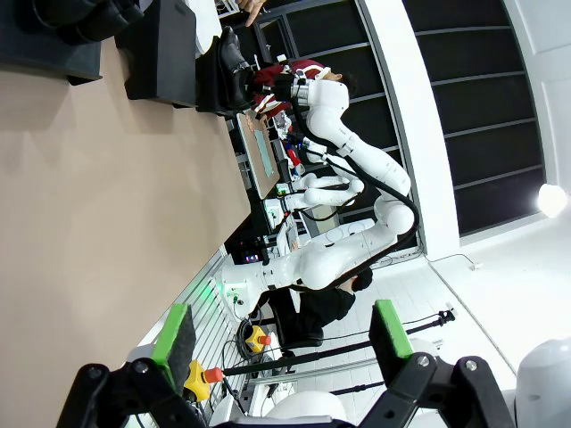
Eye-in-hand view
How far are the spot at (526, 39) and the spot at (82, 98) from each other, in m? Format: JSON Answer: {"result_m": 5.18}
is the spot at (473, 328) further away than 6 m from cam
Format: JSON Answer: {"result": false}
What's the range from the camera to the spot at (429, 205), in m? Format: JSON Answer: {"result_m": 4.18}
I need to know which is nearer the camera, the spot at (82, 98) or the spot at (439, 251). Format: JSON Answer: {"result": "spot at (82, 98)"}
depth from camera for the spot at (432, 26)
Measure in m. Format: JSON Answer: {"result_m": 3.61}
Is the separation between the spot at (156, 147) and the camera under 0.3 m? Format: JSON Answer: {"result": false}
